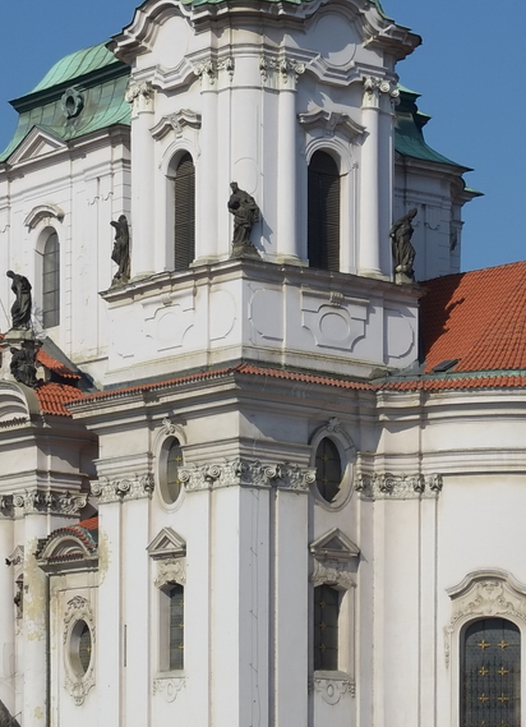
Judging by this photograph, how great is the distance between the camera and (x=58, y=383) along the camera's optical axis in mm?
59867

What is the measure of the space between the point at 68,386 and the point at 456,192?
1188 cm

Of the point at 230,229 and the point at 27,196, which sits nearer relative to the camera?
the point at 230,229

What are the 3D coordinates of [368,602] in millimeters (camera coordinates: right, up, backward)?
(2192, -4965, -53863)

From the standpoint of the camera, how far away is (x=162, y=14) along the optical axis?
180 feet

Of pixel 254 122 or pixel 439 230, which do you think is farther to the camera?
pixel 439 230

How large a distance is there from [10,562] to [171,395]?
7.89m

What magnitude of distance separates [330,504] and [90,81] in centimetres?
1476

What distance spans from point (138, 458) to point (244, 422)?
11.7ft

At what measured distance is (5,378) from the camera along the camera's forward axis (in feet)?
193

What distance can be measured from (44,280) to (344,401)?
12.8 metres

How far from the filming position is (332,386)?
2091 inches

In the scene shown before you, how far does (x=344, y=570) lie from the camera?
53.6 metres

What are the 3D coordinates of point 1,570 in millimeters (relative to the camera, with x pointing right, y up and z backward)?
(-5964, -4719, -58990)

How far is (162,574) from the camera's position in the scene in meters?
53.6

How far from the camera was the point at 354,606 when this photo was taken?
53.7 m

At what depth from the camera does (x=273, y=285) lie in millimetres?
52766

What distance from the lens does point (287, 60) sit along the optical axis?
5358cm

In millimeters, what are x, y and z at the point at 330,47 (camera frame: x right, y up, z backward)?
(1428, 6710, -54542)

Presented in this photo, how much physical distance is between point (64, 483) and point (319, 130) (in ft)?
34.2

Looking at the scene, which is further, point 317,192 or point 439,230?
point 439,230
